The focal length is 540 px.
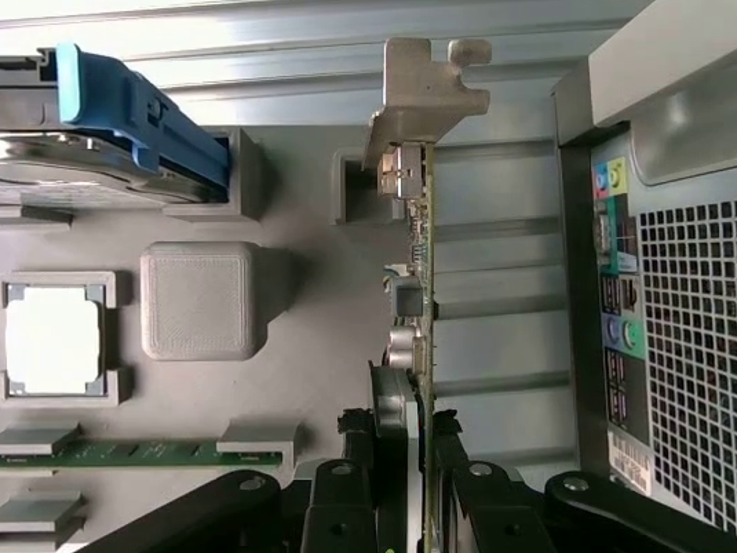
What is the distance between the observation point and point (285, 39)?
273mm

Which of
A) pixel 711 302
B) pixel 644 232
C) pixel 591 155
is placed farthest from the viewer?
pixel 591 155

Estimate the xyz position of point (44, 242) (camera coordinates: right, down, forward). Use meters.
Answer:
(-0.160, -0.017, 0.266)

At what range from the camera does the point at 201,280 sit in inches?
5.09

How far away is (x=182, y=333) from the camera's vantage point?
13.0 cm

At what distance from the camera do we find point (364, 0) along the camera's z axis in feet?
0.893

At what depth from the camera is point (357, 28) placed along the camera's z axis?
27.3 centimetres

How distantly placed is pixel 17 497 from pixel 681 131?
338mm

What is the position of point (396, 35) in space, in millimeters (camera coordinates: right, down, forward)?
(14, -123, 273)

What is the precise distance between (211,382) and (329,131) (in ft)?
0.452

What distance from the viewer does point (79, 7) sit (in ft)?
0.894

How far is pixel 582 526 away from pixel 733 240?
4.67 inches

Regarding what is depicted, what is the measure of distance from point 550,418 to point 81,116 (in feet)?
0.819

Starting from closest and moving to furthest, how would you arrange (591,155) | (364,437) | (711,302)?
1. (364,437)
2. (711,302)
3. (591,155)

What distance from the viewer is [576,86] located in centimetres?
23.5

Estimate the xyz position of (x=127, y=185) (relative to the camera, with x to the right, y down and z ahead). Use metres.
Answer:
(-0.077, -0.029, 0.173)

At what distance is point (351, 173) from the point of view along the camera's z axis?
24.9cm

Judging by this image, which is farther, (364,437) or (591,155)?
(591,155)

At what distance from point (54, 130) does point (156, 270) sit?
0.038 meters

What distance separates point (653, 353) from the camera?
8.75 inches

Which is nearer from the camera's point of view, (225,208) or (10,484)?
(225,208)

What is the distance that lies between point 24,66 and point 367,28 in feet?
0.623
